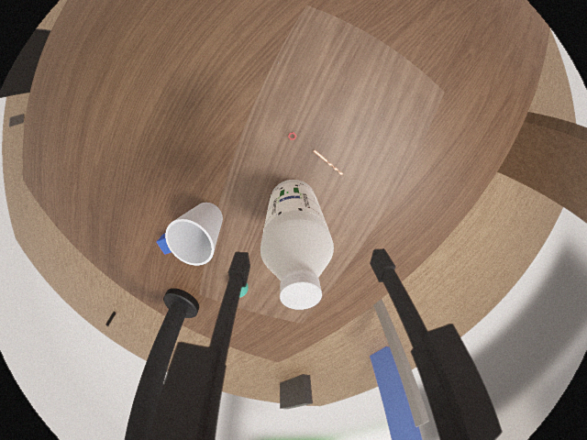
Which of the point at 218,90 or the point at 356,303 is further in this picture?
the point at 356,303

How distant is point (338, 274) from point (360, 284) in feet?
0.208

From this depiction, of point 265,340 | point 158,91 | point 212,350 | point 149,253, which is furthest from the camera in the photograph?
point 265,340

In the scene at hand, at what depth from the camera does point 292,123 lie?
0.245m

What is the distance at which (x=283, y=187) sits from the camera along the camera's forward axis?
0.255m

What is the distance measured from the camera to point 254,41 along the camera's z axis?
0.615 feet

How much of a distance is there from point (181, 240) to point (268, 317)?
0.279 m

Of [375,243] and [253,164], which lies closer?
[253,164]

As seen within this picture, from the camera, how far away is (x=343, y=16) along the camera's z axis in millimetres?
168

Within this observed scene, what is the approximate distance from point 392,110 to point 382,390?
2740mm

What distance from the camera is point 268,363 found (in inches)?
80.88

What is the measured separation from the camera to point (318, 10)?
0.164 metres

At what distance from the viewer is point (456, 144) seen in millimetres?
253

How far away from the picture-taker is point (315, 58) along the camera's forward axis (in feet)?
0.664

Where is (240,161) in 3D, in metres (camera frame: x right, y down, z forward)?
(-0.074, -0.082, 0.266)

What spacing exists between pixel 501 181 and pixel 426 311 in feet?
5.071

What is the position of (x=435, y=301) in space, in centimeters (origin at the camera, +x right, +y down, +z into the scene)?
(152.4, 87.3, 164.6)
